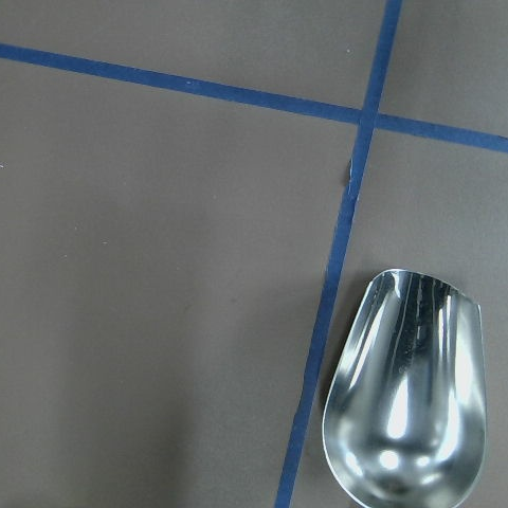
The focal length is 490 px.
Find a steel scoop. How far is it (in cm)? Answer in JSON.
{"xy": [403, 417], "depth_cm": 31.2}
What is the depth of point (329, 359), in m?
0.333
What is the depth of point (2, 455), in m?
0.350
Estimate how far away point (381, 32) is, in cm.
32.5
